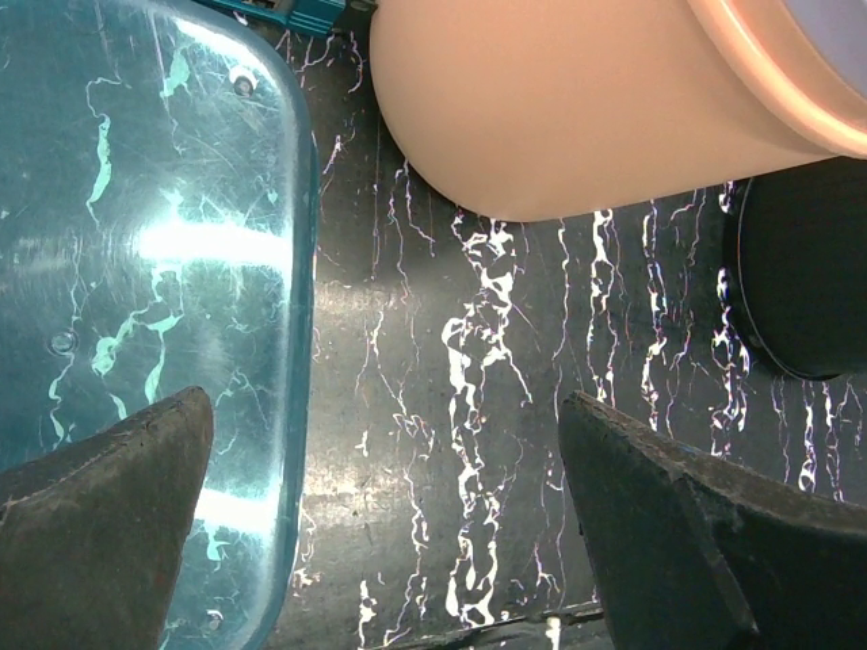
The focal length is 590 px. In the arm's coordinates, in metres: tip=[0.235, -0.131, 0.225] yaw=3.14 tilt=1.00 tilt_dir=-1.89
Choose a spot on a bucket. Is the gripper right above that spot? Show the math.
Bucket: pixel (584, 107)
Where the gripper would land: (260, 383)
Offset right in the picture ≈ 0.115 m
Offset up in the picture ≈ 0.117 m
Picture right, in the arm's axes = (cos(yaw), sin(yaw)) = (cos(3.14), sin(3.14)) = (-1.000, 0.002)
Picture up, in the arm's axes = (-sin(yaw), cos(yaw)) = (-0.002, -1.000)
Move = offset right × picture right + offset up × picture up = 0.115 × (-1.000, 0.002) + 0.117 × (-0.002, -1.000) = (-0.115, -0.117) m
Target = tip + move = (0.235, -0.131) + (-0.115, -0.117) = (0.120, -0.248) m
Length of the move = √((-0.115)² + (-0.117)²) = 0.164 m
Lined up (within 0.02 m)? 0.164 ≥ 0.02, so no
